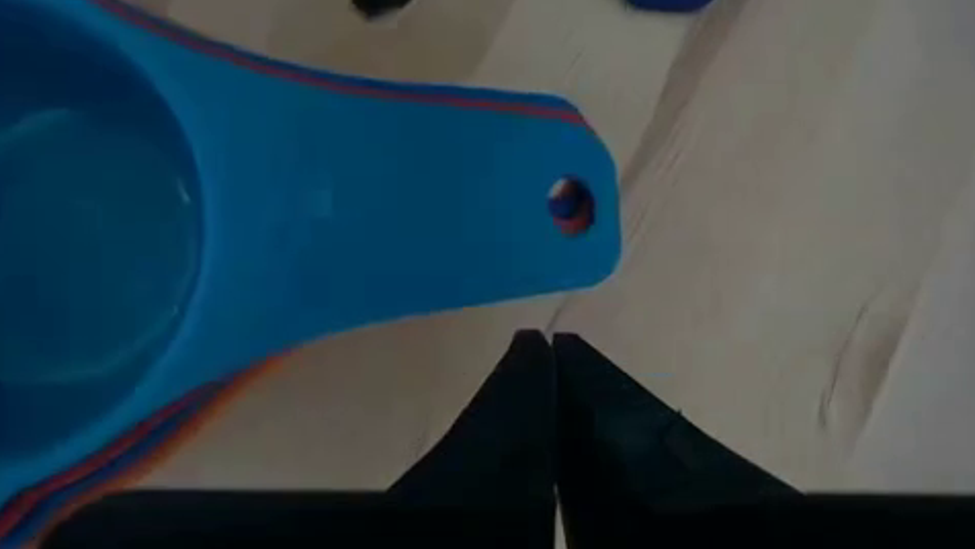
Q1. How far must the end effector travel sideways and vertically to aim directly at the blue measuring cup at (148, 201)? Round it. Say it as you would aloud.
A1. Left: eight centimetres / up: two centimetres

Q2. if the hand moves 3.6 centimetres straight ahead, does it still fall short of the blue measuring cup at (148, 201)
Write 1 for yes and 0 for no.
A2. 0

